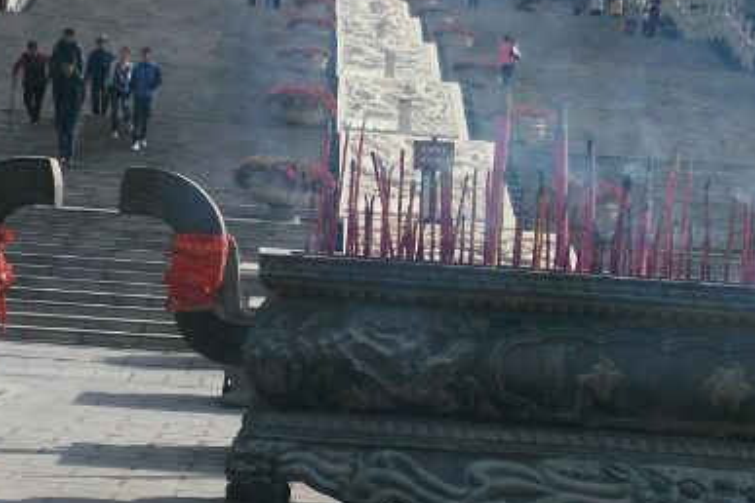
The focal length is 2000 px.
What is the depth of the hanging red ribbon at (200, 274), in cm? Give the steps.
Opposite edges: (196, 233), (196, 311)
True size ~ 34.4 cm
Size in the image = 311 - 233 = 78 px
Distance = focal length * true size / size in the image = 2000 * 34.4 / 78 = 882.1 cm
